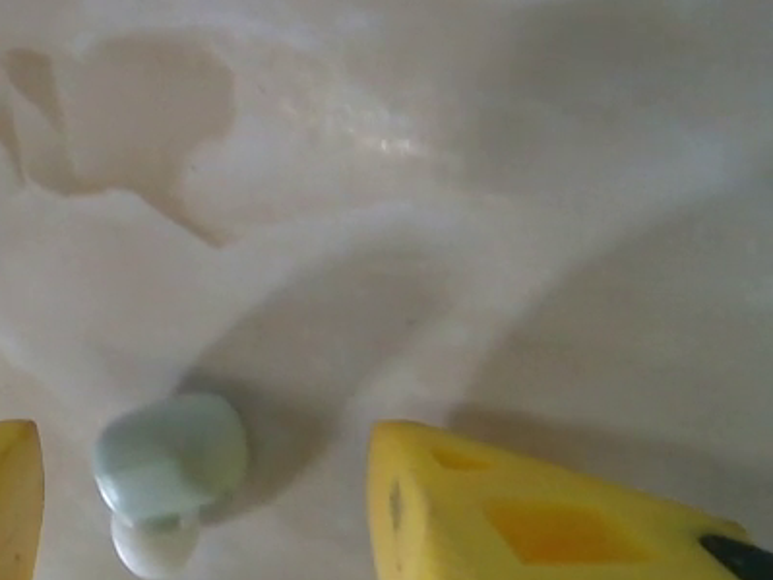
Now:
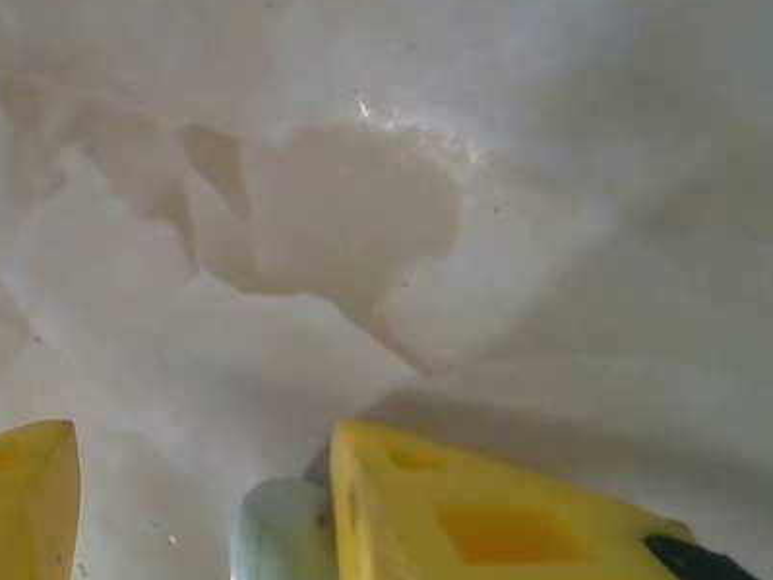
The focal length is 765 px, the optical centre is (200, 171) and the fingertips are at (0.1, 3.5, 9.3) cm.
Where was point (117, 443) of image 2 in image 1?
out of view
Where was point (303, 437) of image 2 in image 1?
[124, 320]
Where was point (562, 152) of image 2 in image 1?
[311, 29]
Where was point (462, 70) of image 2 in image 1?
out of view
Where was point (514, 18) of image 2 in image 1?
out of view
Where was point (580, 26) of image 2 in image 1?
out of view
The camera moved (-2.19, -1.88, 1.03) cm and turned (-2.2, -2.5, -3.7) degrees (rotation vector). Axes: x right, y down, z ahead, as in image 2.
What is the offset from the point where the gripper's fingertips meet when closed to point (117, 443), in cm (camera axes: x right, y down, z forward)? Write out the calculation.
Match in image 1: out of view, so can't triangulate
Estimated depth ≈ 11.9 cm
Right of the camera = (x - centre x) × depth / focal length = (117 - 200) × 11.9 / 765 = -1.3 cm
Down from the camera = (y - centre y) × depth / focal length = (443 - 171) × 11.9 / 765 = 4.2 cm
From the fingertips = (right, down, depth) - fingertips = (-1.3, 4.2, 11.9) - (0.1, 3.5, 9.3) = (-1.4, 0.7, 2.6) cm
Is that point where the fingertips would close? no
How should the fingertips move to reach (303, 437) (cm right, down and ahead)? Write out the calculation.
Match in image 1: (124, 320)
Lens distortion: small
Without the rotation = (124, 320) rotated by (2.2, 2.5, 3.7) degrees = (150, 285)
Disparity in x = 150 - 303 = -153 px
Pixels from centre = 150 - 200 = -50 px
Depth = (focal length × move right - pixels from centre × move ahead) / disparity = (765 × (-2.19) - (-50) × 1.03) / (-153) = (-1675.35 - (-51.5)) / (-153) = -1623.85 / (-153) = 10.6 cm
Right of the camera = (x - centre x) × depth / focal length = (303 - 200) × 10.6 / 765 = 1.4 cm
Down from the camera = (y - centre y) × depth / focal length = (437 - 171) × 10.6 / 765 = 3.7 cm
From the fingertips = (right, down, depth) - fingertips = (1.4, 3.7, 10.6) - (0.1, 3.5, 9.3) = (1.3, 0.2, 1.3) cm
Is that point where the fingertips would close? maybe
